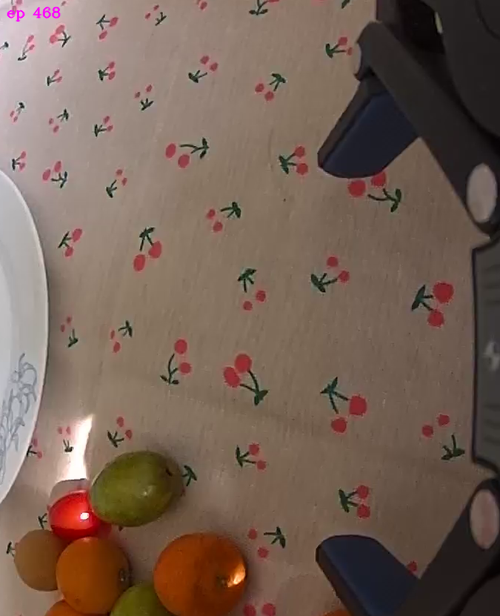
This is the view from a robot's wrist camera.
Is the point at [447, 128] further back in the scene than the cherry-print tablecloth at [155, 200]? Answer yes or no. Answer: No
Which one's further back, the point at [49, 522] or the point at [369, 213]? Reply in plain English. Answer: The point at [49, 522] sits farther back.
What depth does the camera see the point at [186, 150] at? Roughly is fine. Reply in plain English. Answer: Around 22 centimetres.
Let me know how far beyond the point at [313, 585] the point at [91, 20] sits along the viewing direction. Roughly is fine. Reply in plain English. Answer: The point at [91, 20] is 9 centimetres farther back.
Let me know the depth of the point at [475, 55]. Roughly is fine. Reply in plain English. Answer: It's roughly 6 centimetres from the lens.
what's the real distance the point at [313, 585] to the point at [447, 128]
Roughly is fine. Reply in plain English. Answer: Approximately 15 centimetres.
